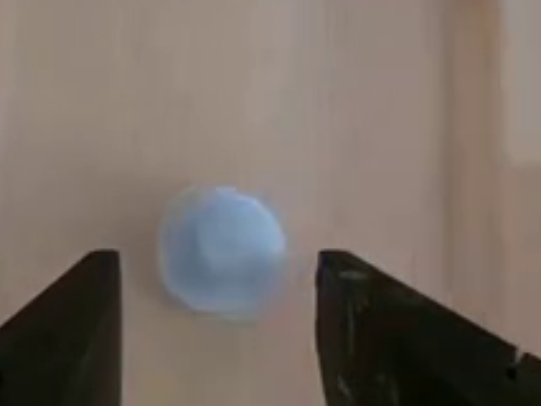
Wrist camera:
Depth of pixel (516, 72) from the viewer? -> Roughly 15.5 cm from the viewpoint.
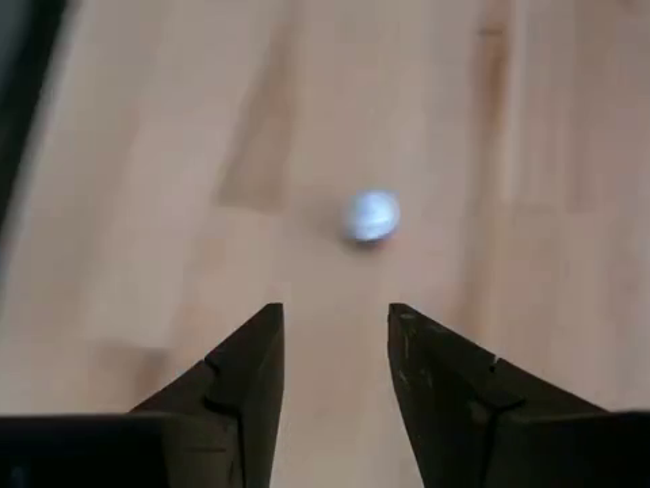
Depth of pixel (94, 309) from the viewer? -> Roughly 19.8 cm from the viewpoint.
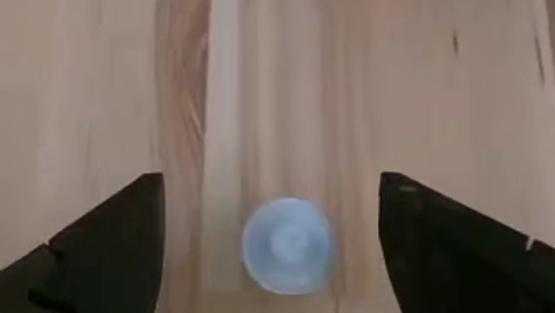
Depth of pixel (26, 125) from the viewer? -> Roughly 14.0 cm from the viewpoint.
